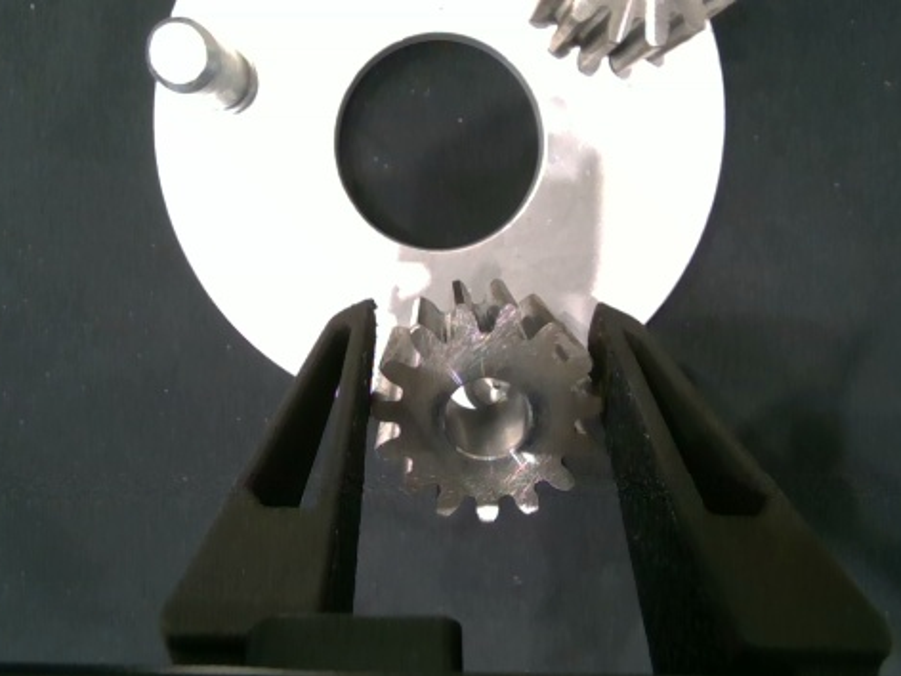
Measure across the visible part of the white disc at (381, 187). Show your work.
Real size ~ 13.4 cm
Opposite edges: (163, 187), (714, 187)
Size in pixels = 714 - 163 = 551 px
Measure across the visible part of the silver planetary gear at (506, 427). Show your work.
Real size ~ 4.1 cm
Opposite edges: (413, 326), (563, 489)
Size in pixels = sqrt((563 - 413)**2 + (489 - 326)**2) = 222 px
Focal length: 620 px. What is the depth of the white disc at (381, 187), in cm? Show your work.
Depth = focal length * real size / size in pixels = 620 * 13.4 / 551 = 15.1 cm
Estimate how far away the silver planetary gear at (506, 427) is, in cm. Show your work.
Depth = focal length * real size / size in pixels = 620 * 4.1 / 222 = 11.5 cm
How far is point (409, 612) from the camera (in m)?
0.186
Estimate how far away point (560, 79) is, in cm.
14.5
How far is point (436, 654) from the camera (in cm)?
6.0
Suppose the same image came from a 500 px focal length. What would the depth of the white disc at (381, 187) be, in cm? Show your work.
Depth = focal length * real size / size in pixels = 500 * 13.4 / 551 = 12.2 cm
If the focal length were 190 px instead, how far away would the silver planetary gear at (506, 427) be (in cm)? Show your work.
Depth = focal length * real size / size in pixels = 190 * 4.1 / 222 = 3.5 cm
